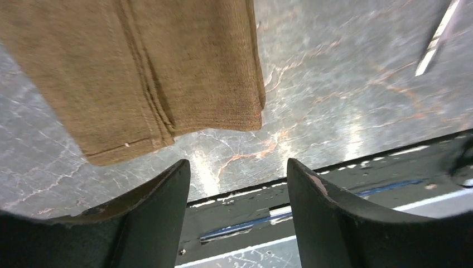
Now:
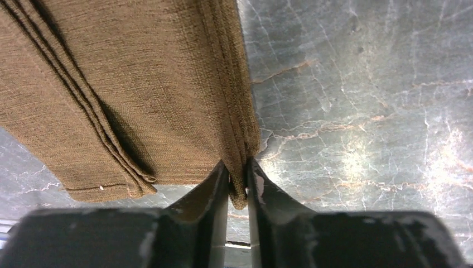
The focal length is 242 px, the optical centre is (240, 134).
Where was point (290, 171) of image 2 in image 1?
[286, 97]
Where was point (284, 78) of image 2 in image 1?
[282, 23]
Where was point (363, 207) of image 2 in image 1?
[332, 117]
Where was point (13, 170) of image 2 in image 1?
[19, 169]
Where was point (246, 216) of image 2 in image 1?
[254, 153]
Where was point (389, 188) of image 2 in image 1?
[345, 96]
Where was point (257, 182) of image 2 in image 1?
on the gripper
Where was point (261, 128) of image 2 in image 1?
[267, 64]
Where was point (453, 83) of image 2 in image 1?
[365, 15]
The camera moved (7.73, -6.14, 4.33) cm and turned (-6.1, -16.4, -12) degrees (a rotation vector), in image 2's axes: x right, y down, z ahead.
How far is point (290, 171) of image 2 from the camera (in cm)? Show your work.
Same point in image 1: (286, 97)
Lens distortion: small
Without the rotation = (286, 97) rotated by (6.1, 16.4, 12) degrees = (377, 84)
Shift in x = 377 − 290 = 87 px
Pixels from centre = 377 − 240 = 137 px
Depth = (focal length × move right − pixels from centre × move ahead) / shift = (242 × 7.73 − 137 × 4.33) / 87 = (1870.66 − 593.21) / 87 = 1277.45 / 87 = 14.7 cm
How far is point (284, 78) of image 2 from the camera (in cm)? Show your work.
Same point in image 1: (282, 23)
Lens distortion: small
Without the rotation = (282, 23) rotated by (6.1, 16.4, 12) degrees = (395, -4)
Shift in x = 395 − 284 = 111 px
Pixels from centre = 395 − 240 = 155 px
Depth = (focal length × move right − pixels from centre × move ahead) / shift = (242 × 7.73 − 155 × 4.33) / 111 = (1870.66 − 671.15) / 111 = 1199.51 / 111 = 10.8 cm
